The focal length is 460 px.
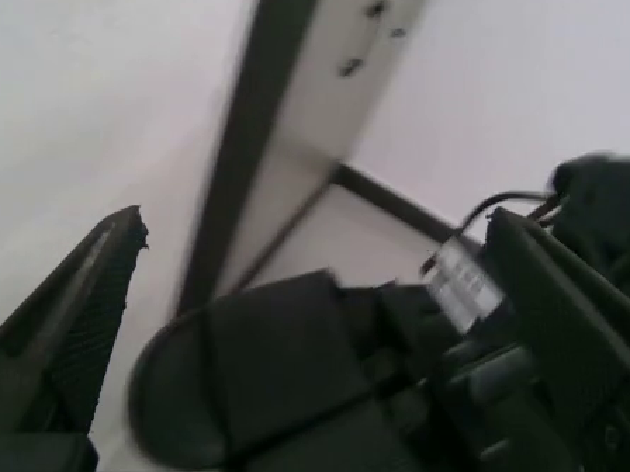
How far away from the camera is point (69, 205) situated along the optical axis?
0.29 m

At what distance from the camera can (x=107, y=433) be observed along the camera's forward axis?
0.51 metres

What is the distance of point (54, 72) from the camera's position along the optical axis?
239mm

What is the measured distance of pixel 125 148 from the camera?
32.8 cm

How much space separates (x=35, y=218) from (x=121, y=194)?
8.5 centimetres

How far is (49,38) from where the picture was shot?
22.9 centimetres

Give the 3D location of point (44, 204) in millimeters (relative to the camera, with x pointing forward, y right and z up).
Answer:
(266, -165, 19)

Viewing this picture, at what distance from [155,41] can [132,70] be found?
0.101 feet

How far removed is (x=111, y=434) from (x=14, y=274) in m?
0.34

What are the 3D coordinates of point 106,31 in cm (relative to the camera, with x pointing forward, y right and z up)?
(26.9, -12.8, 12.5)

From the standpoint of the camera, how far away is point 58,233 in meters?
0.29

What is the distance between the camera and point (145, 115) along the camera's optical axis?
1.106ft

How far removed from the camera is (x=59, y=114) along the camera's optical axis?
254 mm

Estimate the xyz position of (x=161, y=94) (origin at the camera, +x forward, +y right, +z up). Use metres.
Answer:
(0.347, -0.120, 0.110)

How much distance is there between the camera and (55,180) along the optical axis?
0.880ft

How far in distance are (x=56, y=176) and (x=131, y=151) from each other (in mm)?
76
